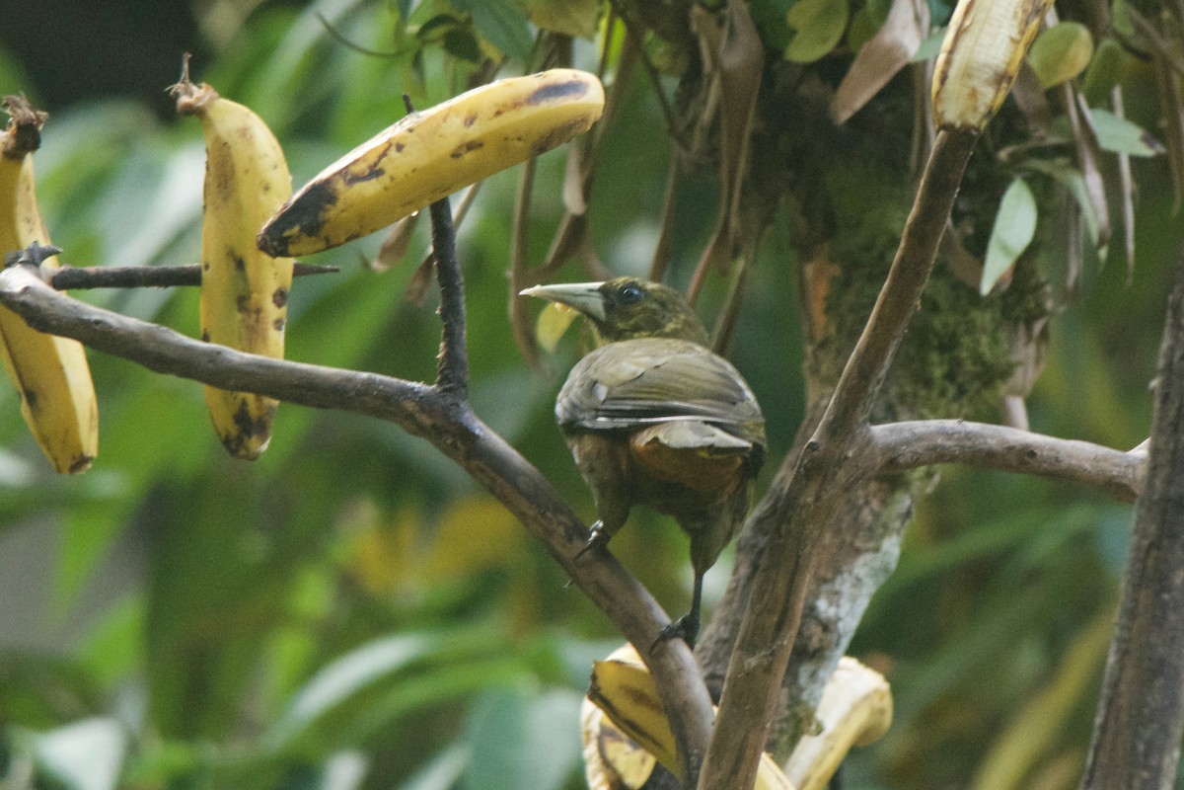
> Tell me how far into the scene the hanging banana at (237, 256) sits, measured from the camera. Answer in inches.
41.0
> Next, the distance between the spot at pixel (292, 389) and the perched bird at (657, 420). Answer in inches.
9.4
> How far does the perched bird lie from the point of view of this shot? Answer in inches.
44.6
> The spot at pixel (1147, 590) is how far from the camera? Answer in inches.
39.1
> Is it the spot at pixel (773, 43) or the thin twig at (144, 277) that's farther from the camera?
spot at pixel (773, 43)
